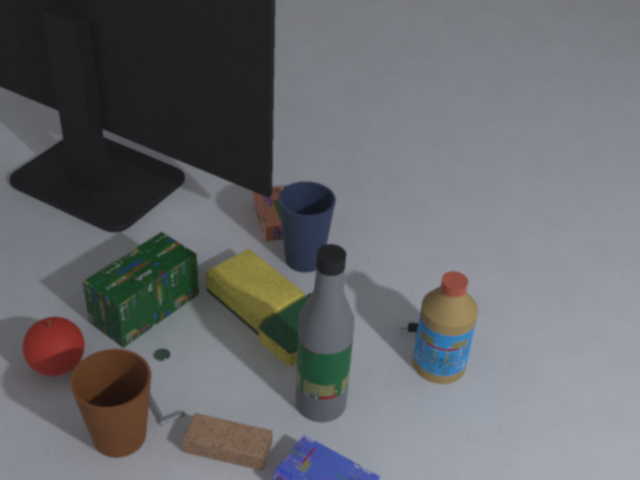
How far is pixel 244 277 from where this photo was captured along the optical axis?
119.1cm

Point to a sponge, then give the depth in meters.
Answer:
(251, 288), 1.176 meters

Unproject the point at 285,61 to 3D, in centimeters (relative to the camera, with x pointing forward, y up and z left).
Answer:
(168.4, 32.4, 6.3)

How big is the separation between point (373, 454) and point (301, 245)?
0.31 meters

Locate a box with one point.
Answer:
(141, 288)

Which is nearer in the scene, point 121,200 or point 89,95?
point 89,95

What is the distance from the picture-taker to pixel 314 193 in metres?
1.24

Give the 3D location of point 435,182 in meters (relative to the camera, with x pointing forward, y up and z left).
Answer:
(1.424, 0.088, -0.177)

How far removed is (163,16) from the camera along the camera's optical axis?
112.5 centimetres

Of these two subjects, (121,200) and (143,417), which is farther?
(121,200)

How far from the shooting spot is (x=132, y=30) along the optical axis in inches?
45.93

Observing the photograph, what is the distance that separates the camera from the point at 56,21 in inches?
46.93

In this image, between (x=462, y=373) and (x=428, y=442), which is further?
(x=462, y=373)

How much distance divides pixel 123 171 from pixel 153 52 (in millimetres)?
273

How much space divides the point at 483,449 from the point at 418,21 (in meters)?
1.03

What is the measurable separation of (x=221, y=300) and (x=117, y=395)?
21.3 centimetres

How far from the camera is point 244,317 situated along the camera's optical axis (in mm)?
1166

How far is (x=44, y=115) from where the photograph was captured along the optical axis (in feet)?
4.97

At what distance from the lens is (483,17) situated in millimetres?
1854
